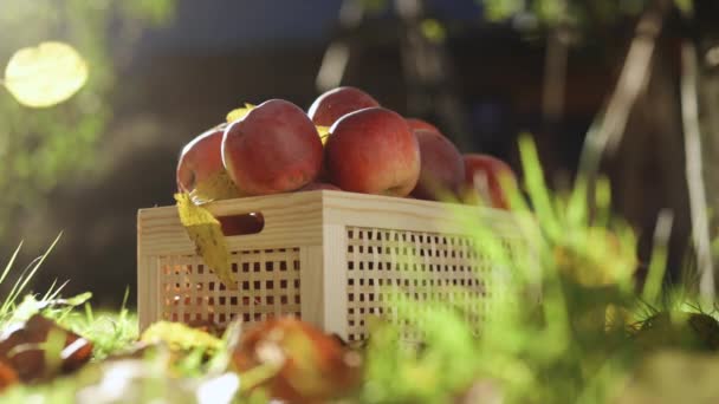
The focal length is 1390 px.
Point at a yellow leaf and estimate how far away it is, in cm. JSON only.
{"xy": [206, 238], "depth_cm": 111.7}
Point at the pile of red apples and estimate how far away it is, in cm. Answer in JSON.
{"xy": [338, 155], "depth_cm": 114.8}
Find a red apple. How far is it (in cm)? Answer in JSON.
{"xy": [272, 149], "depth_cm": 110.7}
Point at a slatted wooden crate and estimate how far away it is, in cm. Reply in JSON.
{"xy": [318, 261], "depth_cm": 106.0}
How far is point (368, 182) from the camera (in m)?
1.141
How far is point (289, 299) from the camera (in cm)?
108.3
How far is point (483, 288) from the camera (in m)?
1.231
